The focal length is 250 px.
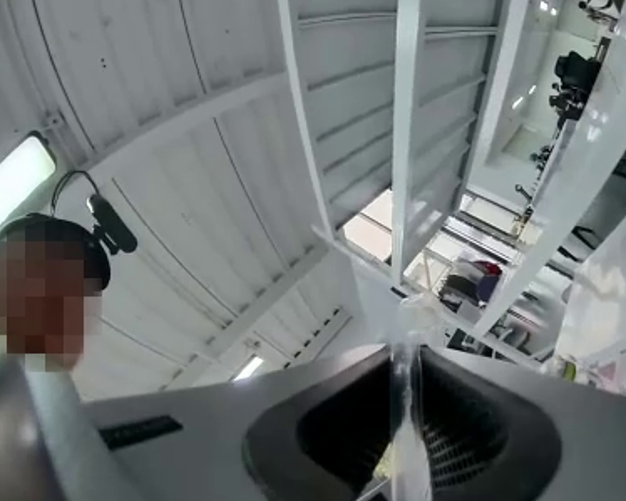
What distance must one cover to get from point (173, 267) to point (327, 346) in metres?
2.980

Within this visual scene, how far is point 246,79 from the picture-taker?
59.15 inches

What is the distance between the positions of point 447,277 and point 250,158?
3.837m

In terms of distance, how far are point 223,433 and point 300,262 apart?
2932 millimetres

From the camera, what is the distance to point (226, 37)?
1.304 meters

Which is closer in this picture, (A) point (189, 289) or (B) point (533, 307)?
(A) point (189, 289)

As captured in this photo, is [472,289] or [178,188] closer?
[178,188]

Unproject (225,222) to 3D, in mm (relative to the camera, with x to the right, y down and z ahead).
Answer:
(-702, -215, 2090)

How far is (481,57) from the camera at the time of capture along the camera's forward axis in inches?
23.25

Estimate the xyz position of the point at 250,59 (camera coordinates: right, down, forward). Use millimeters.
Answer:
(-497, -1208, 1471)

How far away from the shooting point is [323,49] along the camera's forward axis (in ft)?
2.339

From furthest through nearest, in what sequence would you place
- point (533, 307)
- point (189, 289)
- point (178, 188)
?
point (533, 307)
point (189, 289)
point (178, 188)

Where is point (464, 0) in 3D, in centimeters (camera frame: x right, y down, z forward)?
(31.7, -63.3, 37.7)

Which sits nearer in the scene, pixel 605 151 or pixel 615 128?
pixel 615 128

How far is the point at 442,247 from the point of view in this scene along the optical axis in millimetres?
4908

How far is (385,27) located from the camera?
0.771 m

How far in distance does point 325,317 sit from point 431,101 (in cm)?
405.6

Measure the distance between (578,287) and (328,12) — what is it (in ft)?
4.967

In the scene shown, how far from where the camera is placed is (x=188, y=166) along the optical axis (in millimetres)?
1651

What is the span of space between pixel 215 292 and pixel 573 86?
492.6 cm

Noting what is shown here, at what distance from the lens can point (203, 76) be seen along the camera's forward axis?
1.385 meters

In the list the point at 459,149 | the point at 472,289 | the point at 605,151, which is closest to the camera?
the point at 605,151

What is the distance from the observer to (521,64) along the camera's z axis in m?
3.238
